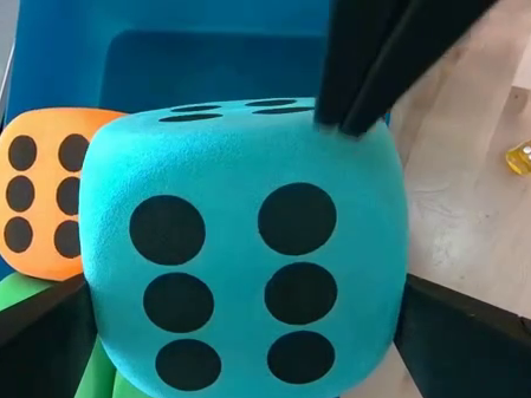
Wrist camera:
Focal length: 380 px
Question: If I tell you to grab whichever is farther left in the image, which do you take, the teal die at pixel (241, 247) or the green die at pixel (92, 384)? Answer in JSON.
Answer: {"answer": "the green die"}

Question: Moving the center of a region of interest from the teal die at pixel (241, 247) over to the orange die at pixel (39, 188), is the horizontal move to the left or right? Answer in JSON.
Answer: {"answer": "left"}

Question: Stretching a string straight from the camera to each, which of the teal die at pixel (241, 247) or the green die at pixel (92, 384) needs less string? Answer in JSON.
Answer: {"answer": "the teal die"}

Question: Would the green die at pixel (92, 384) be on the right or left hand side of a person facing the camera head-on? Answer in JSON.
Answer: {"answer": "right"}

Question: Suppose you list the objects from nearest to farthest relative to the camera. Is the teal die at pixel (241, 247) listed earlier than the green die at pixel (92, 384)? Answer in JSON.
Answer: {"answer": "yes"}

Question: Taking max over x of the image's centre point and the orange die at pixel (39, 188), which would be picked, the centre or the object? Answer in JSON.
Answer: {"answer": "the centre"}

